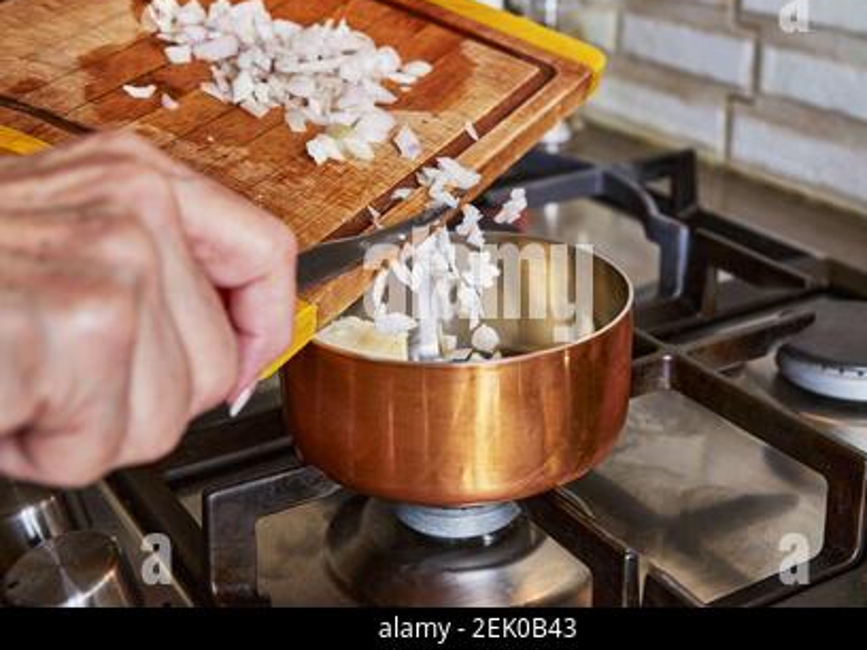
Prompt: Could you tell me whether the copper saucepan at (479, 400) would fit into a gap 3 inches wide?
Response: no

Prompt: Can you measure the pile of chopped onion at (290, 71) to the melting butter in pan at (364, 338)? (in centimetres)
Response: approx. 14.7 centimetres

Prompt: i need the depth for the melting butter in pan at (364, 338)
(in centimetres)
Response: approx. 82.5 centimetres

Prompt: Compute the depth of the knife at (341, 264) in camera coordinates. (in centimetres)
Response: approx. 78.5 centimetres

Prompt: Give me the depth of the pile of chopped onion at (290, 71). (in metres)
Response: approx. 0.898 metres

